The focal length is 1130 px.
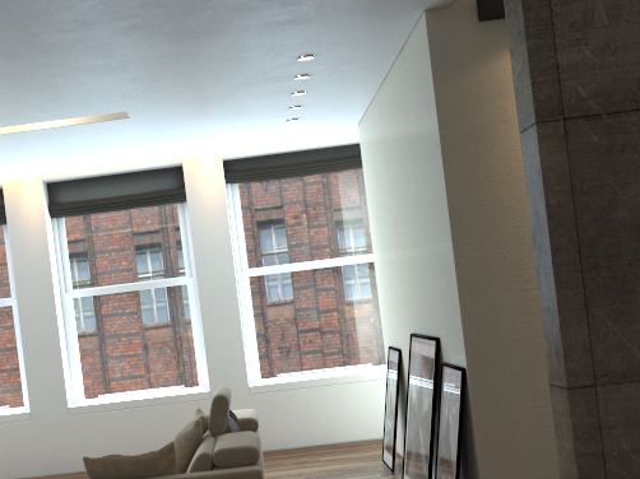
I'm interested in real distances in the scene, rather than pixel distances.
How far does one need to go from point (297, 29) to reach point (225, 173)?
518 cm

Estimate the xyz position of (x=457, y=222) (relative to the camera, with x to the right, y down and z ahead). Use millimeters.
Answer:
(754, -91, 6439)

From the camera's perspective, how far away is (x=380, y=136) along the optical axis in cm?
900

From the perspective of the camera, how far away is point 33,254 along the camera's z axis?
11227 mm

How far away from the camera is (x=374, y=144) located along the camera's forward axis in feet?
31.0

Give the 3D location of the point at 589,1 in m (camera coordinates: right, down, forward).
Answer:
(1.00, -0.88, 4.45)

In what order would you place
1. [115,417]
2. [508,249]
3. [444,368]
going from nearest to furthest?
[508,249] < [444,368] < [115,417]

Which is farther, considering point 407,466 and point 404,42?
point 407,466

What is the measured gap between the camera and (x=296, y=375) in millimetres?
11648

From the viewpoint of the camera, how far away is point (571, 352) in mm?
4363

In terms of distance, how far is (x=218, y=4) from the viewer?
18.8ft

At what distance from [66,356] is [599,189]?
8.06 m

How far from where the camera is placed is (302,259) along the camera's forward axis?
1175 cm

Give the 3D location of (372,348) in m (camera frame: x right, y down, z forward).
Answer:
(0.54, 1.12, 11.71)

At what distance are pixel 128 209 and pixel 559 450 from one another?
771 cm

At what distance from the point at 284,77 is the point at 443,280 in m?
1.91

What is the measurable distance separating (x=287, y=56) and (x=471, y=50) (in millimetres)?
1243

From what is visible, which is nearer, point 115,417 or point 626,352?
point 626,352

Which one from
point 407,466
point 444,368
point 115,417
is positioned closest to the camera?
point 444,368

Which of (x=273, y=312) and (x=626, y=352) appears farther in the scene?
(x=273, y=312)

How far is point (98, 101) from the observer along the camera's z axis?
25.3 ft

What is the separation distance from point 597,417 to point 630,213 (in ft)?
2.54

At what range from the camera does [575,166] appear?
4.41 metres
